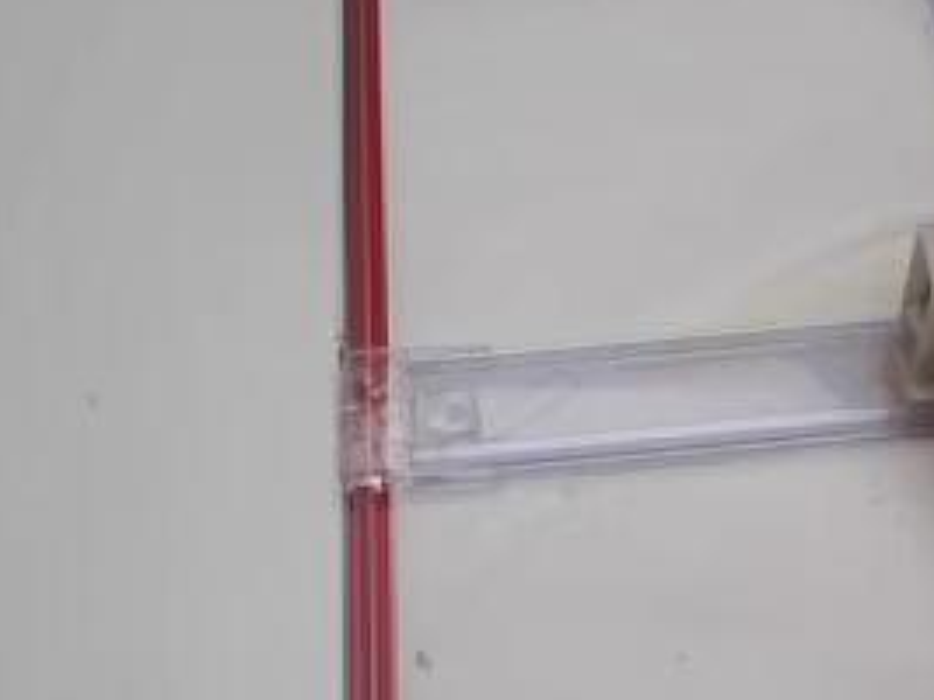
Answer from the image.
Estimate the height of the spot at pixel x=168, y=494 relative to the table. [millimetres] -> 0
